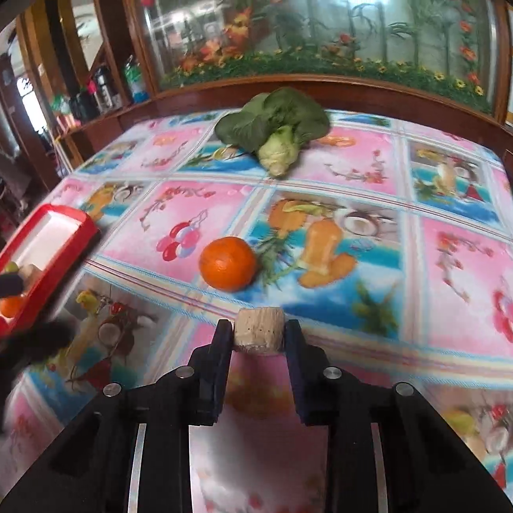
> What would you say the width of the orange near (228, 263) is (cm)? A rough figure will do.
4 centimetres
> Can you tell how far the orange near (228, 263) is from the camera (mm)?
142 millimetres
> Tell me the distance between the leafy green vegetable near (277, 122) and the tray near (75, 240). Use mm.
238 millimetres
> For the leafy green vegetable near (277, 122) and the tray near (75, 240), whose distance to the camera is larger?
The leafy green vegetable
